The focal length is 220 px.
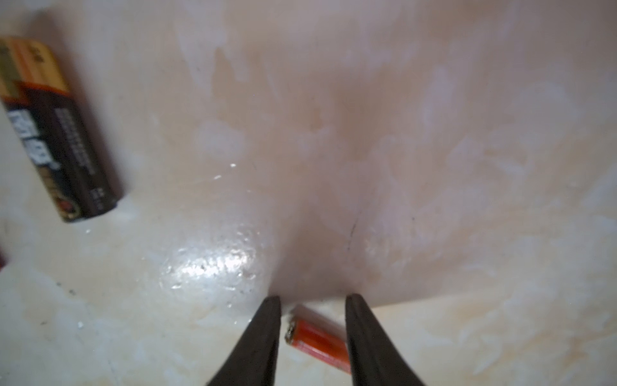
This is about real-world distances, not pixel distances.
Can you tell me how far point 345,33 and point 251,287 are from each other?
97 mm

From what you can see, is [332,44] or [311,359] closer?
[332,44]

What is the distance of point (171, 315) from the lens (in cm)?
9.7

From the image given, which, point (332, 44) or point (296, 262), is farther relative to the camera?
point (296, 262)

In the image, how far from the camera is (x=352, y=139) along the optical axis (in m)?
0.079

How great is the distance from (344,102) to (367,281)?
0.232 ft

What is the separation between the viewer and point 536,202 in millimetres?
89

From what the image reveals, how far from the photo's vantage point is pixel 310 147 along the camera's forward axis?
7.9cm

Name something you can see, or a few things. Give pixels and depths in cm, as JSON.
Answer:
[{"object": "box", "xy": [56, 133], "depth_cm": 6.4}, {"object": "orange battery", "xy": [317, 341], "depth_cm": 9.8}]

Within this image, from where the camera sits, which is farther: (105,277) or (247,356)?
(105,277)

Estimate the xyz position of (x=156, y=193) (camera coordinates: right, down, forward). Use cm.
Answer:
(-5.8, 0.1, 8.1)

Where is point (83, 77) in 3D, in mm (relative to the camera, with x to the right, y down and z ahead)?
(-73, -34, 69)

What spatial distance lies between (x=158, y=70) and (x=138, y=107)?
1.4cm

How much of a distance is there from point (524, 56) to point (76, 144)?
150mm

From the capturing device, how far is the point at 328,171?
8.2cm

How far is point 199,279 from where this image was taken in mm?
92

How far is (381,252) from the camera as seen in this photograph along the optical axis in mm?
92

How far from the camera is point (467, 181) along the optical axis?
8.5 centimetres
